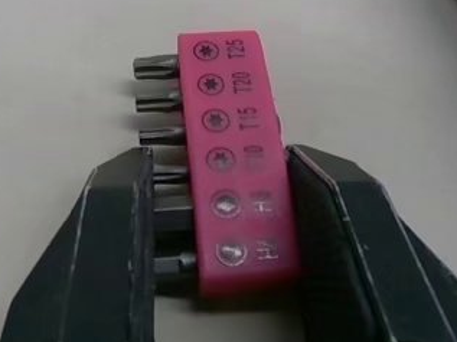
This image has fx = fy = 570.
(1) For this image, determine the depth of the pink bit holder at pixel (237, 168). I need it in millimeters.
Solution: 91 mm
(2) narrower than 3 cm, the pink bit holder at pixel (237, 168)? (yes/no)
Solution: yes
